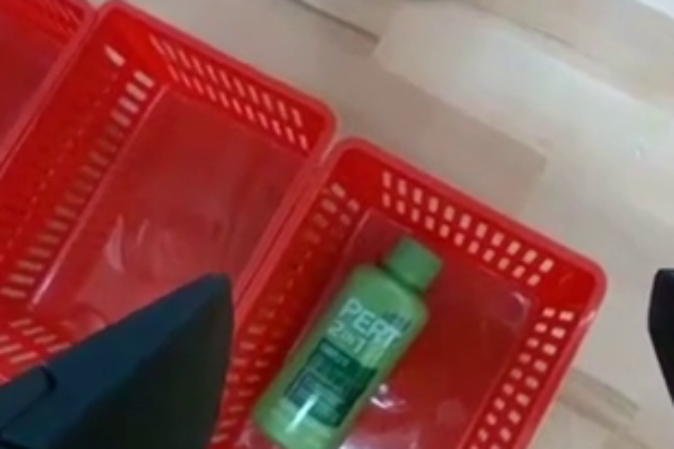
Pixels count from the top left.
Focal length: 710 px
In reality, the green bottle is 34 millimetres wide.
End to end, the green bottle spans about 96 millimetres.
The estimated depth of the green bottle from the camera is 283 millimetres.
